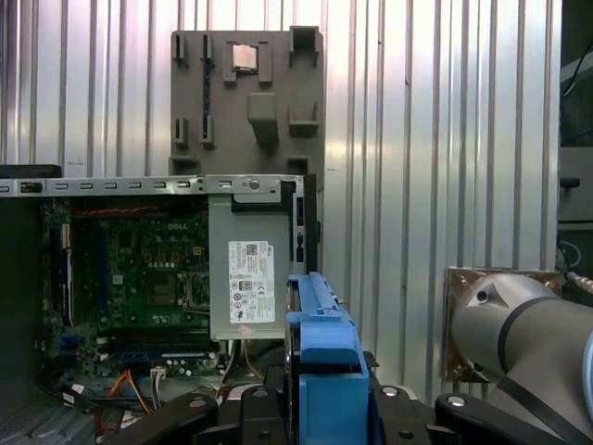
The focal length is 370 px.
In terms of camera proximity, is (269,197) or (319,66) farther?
(319,66)

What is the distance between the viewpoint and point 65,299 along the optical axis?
0.416m

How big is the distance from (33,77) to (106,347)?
1.255ft

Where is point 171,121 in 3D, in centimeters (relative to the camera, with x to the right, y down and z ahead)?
(-16.7, -14.3, 49.9)

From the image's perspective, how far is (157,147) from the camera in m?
0.507

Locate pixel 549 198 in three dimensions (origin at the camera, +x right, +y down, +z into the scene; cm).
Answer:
(36.4, -4.0, 51.9)

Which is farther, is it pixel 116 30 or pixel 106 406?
pixel 116 30

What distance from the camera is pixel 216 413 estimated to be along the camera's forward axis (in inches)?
4.18

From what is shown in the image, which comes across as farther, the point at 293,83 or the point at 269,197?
the point at 293,83

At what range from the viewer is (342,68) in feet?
1.681

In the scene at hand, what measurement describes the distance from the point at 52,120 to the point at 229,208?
340mm

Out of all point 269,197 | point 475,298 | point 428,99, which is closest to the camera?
point 269,197

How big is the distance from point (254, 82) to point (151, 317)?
0.345m

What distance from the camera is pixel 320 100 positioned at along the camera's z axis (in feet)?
1.651

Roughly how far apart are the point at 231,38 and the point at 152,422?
1.667 feet

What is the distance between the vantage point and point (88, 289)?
446mm

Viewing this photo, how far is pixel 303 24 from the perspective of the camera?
1.674 feet

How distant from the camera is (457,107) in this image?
0.516 m

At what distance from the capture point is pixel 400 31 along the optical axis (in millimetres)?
514

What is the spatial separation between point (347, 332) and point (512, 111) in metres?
0.528

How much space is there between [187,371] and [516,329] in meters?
0.401

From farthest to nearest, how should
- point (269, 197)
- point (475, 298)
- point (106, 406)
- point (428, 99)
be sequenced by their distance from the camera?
point (428, 99) → point (475, 298) → point (106, 406) → point (269, 197)

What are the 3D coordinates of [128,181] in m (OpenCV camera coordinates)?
(-0.151, -0.041, 0.332)
